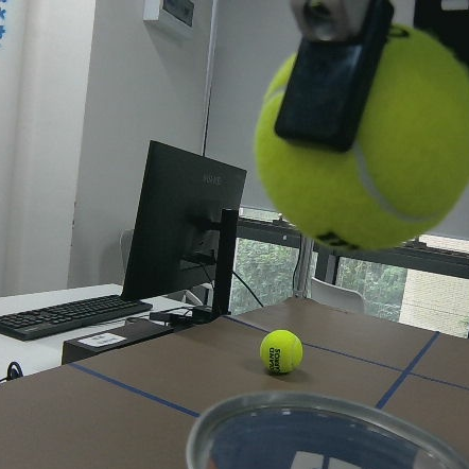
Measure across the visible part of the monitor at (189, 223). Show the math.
Real span ~ 31.6 cm
Opposite edges: (177, 291), (202, 156)
Span in the image = sqrt((202 - 177)**2 + (291 - 156)**2) = 137 px
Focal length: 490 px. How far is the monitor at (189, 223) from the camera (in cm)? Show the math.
Distance from the camera = focal length * real span / span in the image = 490 * 31.6 / 137 = 113.0 cm
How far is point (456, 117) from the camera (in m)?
0.14
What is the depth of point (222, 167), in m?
1.24
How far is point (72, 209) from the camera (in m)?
2.17
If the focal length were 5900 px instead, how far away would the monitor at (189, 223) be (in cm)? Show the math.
Distance from the camera = focal length * real span / span in the image = 5900 * 31.6 / 137 = 1360.9 cm
